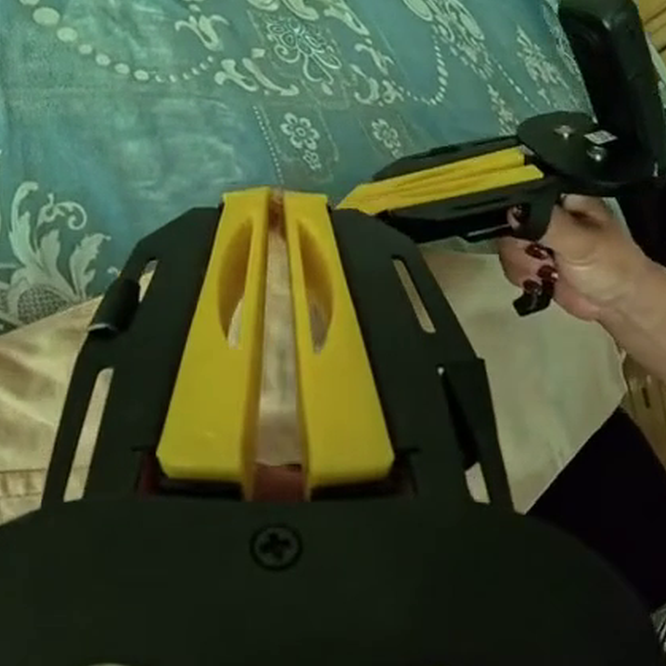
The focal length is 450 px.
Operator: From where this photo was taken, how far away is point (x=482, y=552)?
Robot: 56 mm
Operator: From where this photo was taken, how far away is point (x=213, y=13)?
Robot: 442 mm
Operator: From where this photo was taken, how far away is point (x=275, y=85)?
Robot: 482 mm
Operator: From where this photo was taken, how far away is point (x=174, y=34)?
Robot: 405 mm
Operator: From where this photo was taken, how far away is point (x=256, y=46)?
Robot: 475 mm
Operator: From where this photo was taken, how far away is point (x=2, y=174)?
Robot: 287 mm
